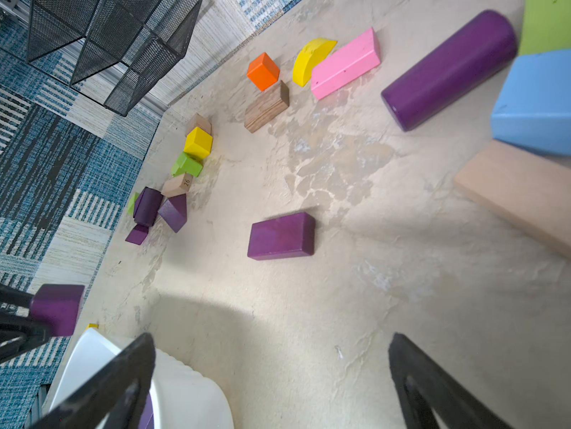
I'd like to know the distance between the spot at (292, 346) and the spot at (240, 195). [cm] -> 15.9
What's the range from the camera to the spot at (240, 195) in cm? -> 27.3
What's the z-distance of the spot at (195, 273) from the camera in cm? -> 27.8
Tell me the distance from the camera to the spot at (292, 346). [cm] -> 16.9
Which of the spot at (228, 131) and the spot at (294, 164) is at the front, depth-wise? -> spot at (294, 164)
Measured from the camera, is the spot at (132, 127) farther than the spot at (379, 26)? Yes or no? -> Yes.
